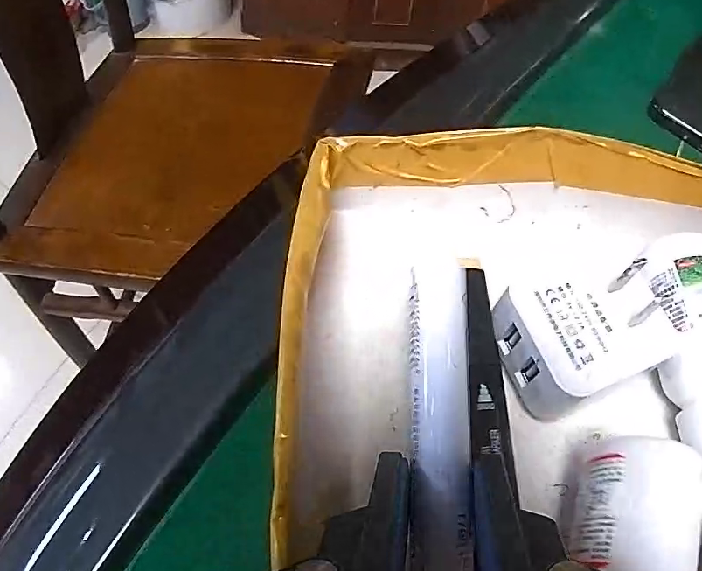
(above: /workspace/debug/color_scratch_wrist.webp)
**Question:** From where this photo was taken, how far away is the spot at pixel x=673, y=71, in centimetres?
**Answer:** About 26.9 cm.

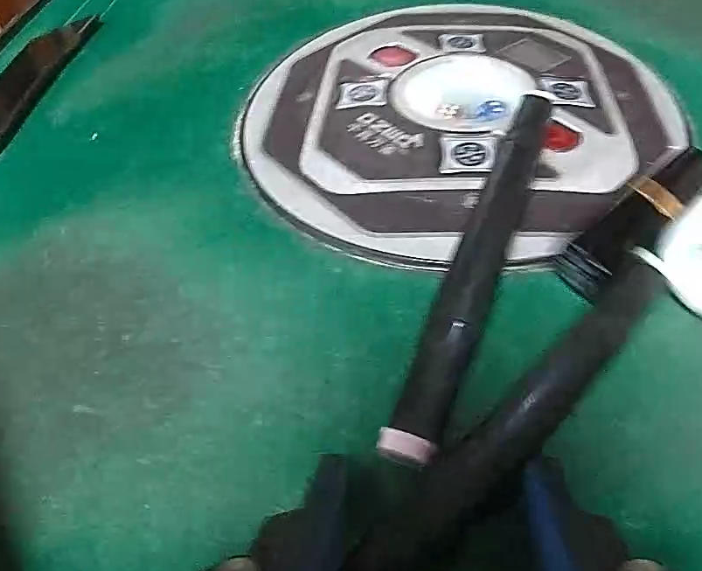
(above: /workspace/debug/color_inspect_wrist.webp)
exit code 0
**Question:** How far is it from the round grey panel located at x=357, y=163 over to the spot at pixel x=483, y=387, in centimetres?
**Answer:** About 9.7 cm.

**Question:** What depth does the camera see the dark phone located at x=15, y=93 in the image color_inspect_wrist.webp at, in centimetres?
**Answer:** About 29.1 cm.

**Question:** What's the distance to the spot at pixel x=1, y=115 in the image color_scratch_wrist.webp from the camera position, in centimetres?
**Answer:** About 138.7 cm.

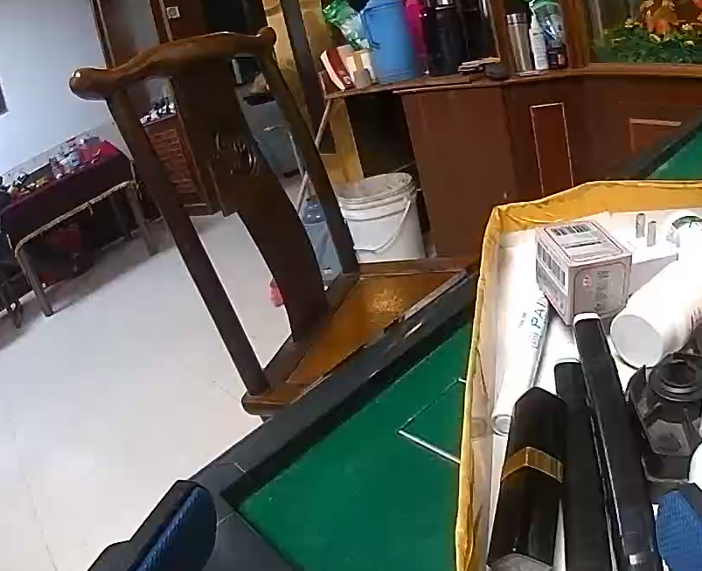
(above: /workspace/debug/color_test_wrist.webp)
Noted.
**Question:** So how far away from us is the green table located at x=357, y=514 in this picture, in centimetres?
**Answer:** About 20.3 cm.

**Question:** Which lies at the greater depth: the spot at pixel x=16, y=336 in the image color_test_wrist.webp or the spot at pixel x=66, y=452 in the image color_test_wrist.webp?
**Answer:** The spot at pixel x=16, y=336 in the image color_test_wrist.webp.

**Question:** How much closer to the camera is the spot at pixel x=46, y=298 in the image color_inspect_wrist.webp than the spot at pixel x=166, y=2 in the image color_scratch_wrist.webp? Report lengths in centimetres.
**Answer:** 131.7 cm.

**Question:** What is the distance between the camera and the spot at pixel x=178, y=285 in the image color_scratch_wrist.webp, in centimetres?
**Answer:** About 17.4 cm.

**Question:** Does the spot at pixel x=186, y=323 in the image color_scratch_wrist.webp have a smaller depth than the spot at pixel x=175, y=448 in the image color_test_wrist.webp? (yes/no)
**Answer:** Yes.

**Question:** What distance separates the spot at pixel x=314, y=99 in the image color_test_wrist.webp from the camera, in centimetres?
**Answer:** About 217.3 cm.

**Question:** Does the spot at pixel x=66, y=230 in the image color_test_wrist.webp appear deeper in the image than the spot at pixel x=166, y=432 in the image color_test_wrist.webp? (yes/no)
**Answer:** Yes.

